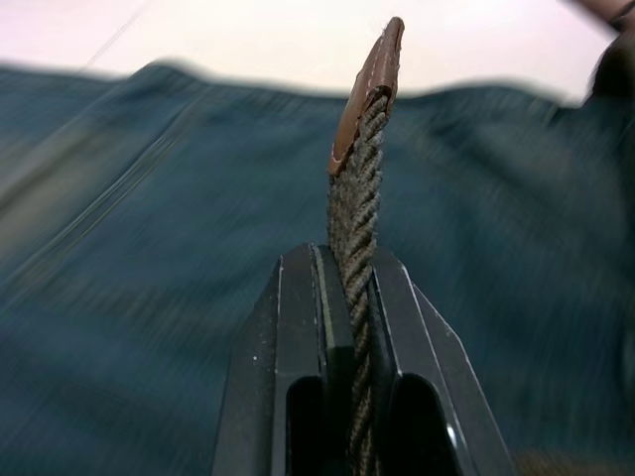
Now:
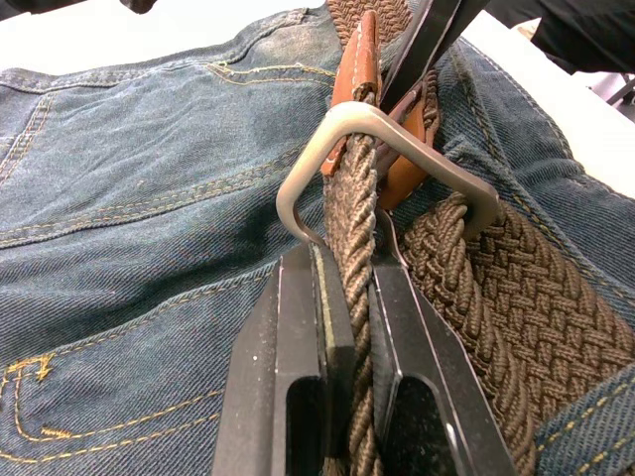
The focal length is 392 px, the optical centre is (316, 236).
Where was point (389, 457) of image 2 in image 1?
on the gripper
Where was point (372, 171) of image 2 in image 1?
moved
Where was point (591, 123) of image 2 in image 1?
out of view
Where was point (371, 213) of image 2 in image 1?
moved
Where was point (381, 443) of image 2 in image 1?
on the gripper
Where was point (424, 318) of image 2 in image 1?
on the gripper
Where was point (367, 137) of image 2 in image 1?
moved
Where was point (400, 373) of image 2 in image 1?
on the gripper
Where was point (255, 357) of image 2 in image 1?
on the gripper
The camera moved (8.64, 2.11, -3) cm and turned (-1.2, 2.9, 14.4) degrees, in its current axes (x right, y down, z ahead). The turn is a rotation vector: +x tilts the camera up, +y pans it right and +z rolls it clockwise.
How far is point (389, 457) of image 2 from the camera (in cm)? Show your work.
In image 1: it moves with the camera, so can't triangulate
Estimated depth ≈ 6.2 cm
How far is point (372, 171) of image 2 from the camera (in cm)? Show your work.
In image 1: it moved, so can't triangulate
Estimated depth ≈ 7.8 cm
